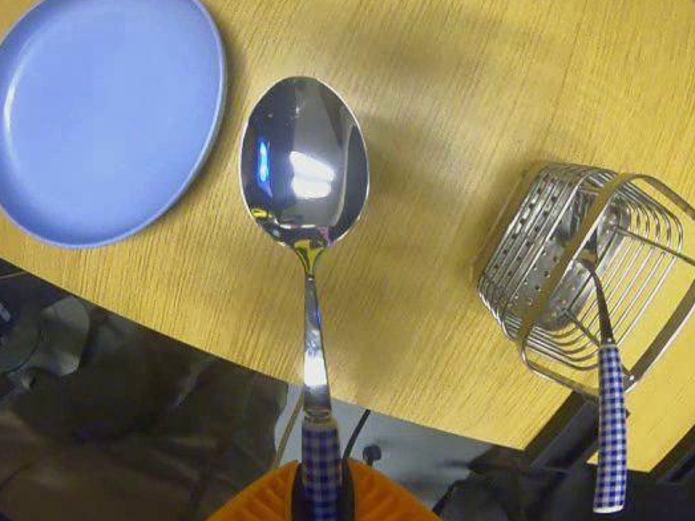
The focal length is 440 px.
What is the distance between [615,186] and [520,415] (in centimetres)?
22.4

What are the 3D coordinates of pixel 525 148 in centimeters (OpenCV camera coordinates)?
(10.7, -7.9, 24.0)

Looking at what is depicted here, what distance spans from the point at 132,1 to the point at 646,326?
44.7 cm

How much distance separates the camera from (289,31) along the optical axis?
22.8 centimetres

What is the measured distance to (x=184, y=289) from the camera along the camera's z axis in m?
0.276

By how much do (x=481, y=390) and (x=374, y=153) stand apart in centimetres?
19.8

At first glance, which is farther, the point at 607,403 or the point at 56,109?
the point at 56,109

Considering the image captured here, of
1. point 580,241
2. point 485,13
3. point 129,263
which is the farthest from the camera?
point 129,263

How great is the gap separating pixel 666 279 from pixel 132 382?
55.6cm

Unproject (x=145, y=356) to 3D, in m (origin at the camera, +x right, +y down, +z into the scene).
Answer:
(-0.278, 0.148, 0.540)

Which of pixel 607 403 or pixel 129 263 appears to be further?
pixel 129 263

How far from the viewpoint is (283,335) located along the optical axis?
0.280 m

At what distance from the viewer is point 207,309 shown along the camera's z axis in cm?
27.9

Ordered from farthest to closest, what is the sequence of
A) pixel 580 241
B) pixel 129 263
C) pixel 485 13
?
pixel 129 263, pixel 485 13, pixel 580 241

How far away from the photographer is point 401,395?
0.291 meters

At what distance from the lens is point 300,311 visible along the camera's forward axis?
0.901 feet

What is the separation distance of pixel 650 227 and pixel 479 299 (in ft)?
0.457

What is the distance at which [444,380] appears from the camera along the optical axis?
11.27 inches

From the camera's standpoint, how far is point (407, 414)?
0.969 ft

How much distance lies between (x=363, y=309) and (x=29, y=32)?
338 millimetres

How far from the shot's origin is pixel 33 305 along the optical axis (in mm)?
766

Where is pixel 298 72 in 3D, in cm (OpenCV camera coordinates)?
(-2.7, -12.8, 23.5)

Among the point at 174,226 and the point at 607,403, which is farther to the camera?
the point at 174,226
